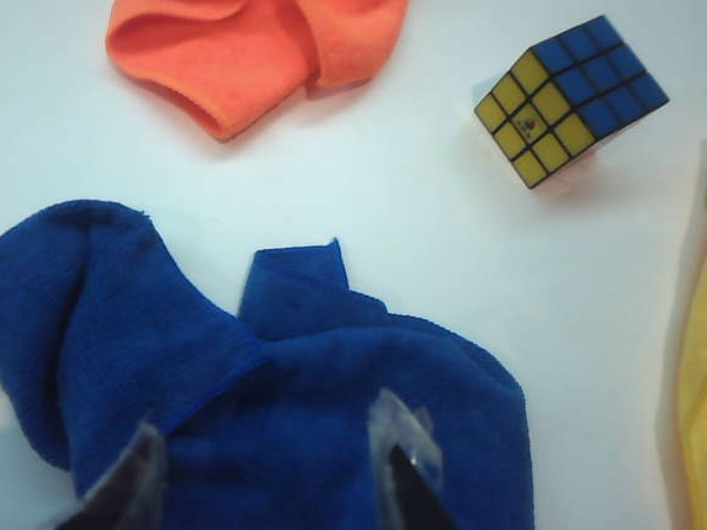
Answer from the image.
**Question:** Are my fingertips within 71 millimetres of the blue rag seen at (276, 395)? Format: JSON
**Answer:** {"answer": false}

